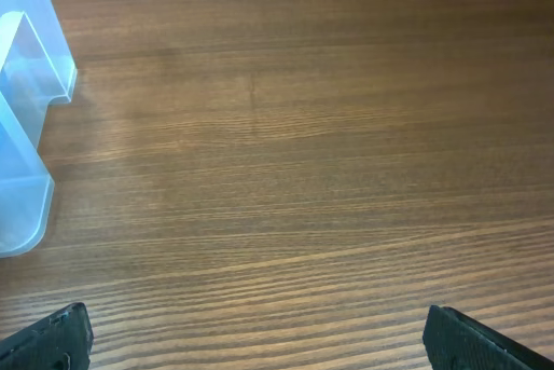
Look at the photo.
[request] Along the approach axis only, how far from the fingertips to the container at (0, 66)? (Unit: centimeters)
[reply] 17 cm.
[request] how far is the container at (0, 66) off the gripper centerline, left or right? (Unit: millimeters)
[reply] Left by 180 mm.
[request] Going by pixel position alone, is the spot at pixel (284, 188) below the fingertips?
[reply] No.
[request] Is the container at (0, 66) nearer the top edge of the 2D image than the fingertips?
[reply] Yes.
